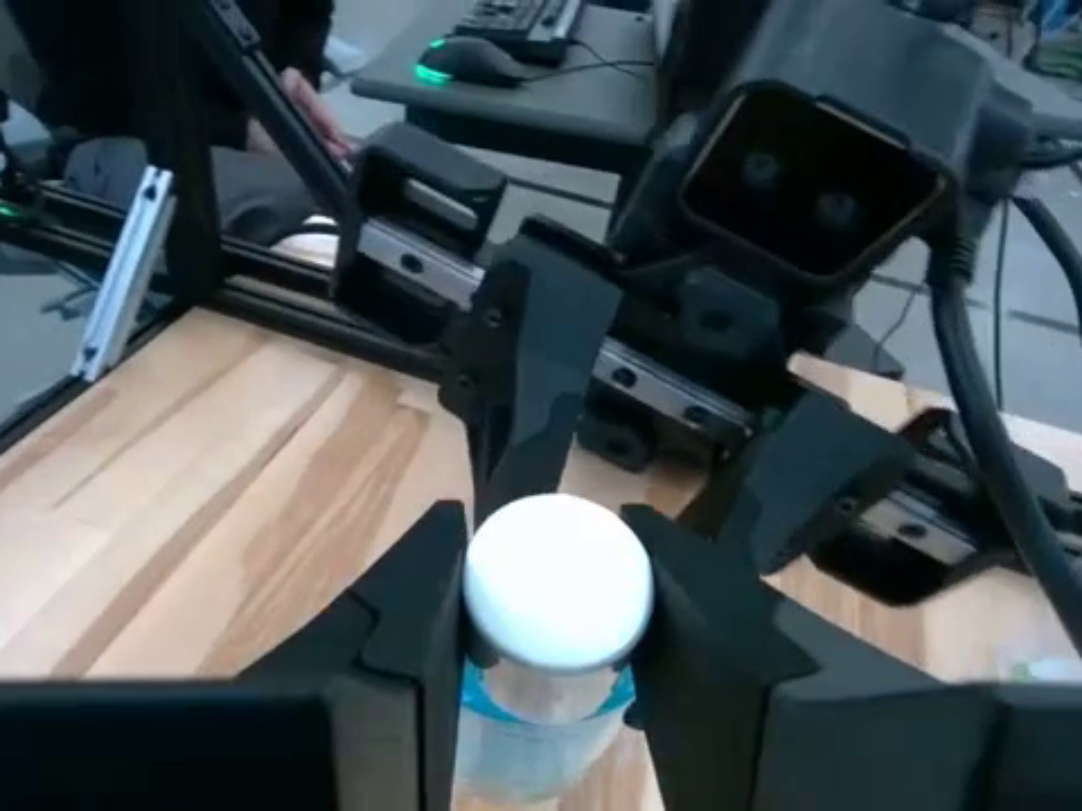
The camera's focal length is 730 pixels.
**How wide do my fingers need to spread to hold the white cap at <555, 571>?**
about 0.9 inches

